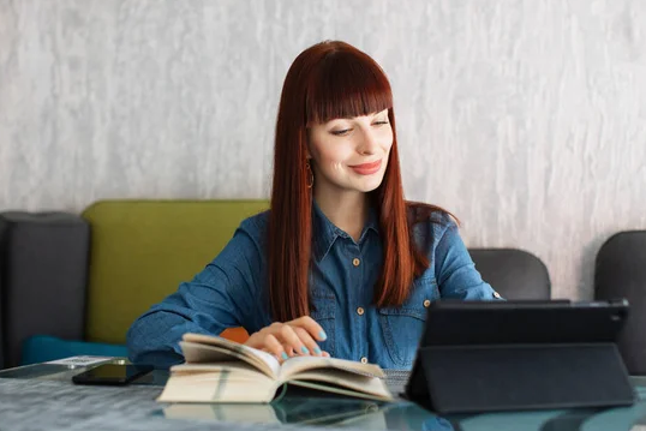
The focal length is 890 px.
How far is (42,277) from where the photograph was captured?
2220mm

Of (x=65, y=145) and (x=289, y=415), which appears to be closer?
(x=289, y=415)

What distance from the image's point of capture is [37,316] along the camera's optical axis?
2.21m

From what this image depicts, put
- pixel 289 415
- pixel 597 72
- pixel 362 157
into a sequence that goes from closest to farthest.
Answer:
pixel 289 415 < pixel 362 157 < pixel 597 72

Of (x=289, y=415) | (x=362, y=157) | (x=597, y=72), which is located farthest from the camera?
(x=597, y=72)

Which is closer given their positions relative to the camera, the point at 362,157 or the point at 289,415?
the point at 289,415

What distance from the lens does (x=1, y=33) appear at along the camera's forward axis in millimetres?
2429

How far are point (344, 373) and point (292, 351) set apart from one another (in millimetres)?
120

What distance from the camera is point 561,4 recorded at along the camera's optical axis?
212 centimetres

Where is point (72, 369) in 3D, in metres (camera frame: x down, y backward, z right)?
(0.21, -1.24, -0.35)

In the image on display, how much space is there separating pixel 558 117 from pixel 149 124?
3.44 ft

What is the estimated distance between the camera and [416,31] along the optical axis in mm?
2188

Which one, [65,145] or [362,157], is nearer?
[362,157]

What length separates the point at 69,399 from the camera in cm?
101

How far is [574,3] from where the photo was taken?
83.4 inches

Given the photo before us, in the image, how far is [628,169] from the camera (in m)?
2.11

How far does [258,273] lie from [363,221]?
0.21 metres

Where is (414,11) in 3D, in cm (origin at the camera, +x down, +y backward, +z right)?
(-50, -219, 23)

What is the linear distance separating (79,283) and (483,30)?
1192mm

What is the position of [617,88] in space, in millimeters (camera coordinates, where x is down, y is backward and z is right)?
(-302, -2105, 700)

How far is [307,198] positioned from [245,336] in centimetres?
37

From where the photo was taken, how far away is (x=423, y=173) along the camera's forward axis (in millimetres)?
2196

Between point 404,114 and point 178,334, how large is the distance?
1070mm
